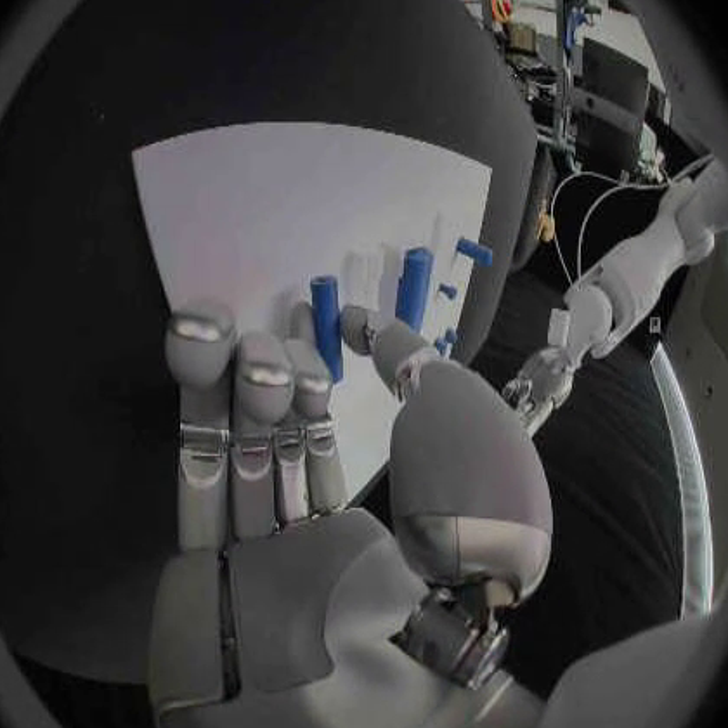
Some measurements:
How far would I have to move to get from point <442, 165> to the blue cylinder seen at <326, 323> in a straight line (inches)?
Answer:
6.4 in
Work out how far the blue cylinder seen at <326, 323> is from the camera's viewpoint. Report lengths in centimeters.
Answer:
12.8 cm
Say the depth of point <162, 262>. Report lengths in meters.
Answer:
0.071 m
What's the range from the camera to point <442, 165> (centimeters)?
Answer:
17.6 cm
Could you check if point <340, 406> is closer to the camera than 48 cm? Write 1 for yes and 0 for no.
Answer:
1
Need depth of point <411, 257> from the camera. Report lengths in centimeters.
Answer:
16.3 cm
